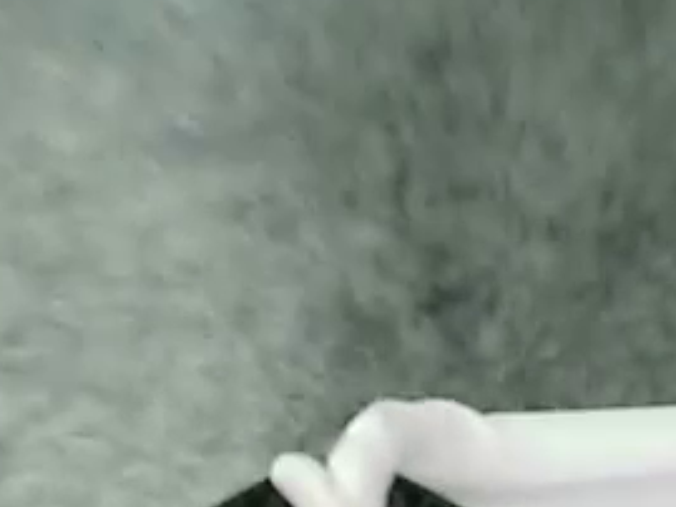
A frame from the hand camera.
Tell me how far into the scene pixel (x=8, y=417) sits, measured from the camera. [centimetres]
17.1cm, roughly.
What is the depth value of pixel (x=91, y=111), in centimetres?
It's 16.2cm away.
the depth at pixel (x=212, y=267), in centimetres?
That's 16.5cm.
